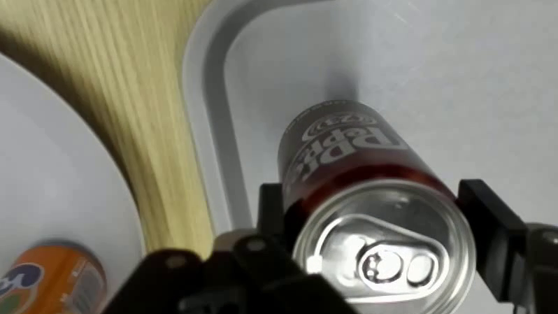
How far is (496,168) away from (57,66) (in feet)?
0.817

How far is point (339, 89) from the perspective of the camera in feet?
0.902

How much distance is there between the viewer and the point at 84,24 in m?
0.263

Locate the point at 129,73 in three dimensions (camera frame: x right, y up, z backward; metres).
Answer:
(-0.080, 0.044, -0.273)

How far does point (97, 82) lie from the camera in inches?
10.77

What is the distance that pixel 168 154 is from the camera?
290 mm

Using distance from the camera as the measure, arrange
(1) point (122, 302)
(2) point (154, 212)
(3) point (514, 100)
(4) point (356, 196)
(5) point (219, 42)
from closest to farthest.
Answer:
(1) point (122, 302) → (4) point (356, 196) → (5) point (219, 42) → (3) point (514, 100) → (2) point (154, 212)

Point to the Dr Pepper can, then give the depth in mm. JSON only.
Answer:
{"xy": [344, 151], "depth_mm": 164}

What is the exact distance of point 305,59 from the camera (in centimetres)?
26.9

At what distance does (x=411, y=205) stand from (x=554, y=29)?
0.586ft

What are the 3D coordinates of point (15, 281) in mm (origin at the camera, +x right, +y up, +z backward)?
(-138, -65, -267)

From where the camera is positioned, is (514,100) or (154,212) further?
(154,212)

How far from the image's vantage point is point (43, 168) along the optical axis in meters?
0.286

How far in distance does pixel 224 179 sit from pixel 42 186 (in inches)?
4.15

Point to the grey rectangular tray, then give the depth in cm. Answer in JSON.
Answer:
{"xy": [525, 84], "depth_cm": 27.6}

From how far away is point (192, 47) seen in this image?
0.824 ft

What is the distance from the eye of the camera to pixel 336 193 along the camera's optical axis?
5.68 inches
